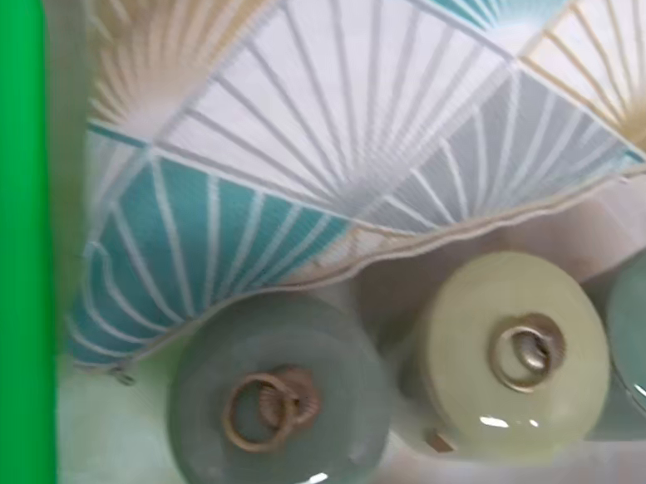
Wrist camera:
### I want to know how far the surface at (283, 159) is from the camera.
17.3 centimeters

### From where this photo was taken, how far away is the surface at (540, 418)?
20.1 centimeters

### Out of the surface at (495, 178) and the surface at (124, 96), which is closer in?
the surface at (124, 96)

### From the surface at (124, 96), how far is the surface at (263, 373)?
9.2 centimeters

### What is the distance between the surface at (283, 159) and the surface at (359, 56), measured point to point?
3.8 centimeters

### How far does the surface at (359, 56) lie from the point of view of this shot?
17.7 centimeters

